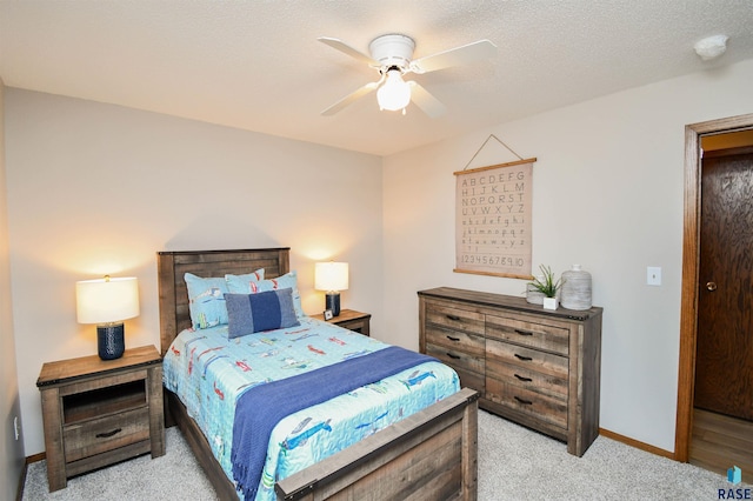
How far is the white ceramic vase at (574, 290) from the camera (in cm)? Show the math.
Opposite edges: (576, 264), (576, 310)
Real size: about 33.7 cm
Size in the image = 310 - 264 = 46 px
Focal length: about 360 px
Distance = focal length * real size / size in the image = 360 * 33.7 / 46 = 263.7 cm
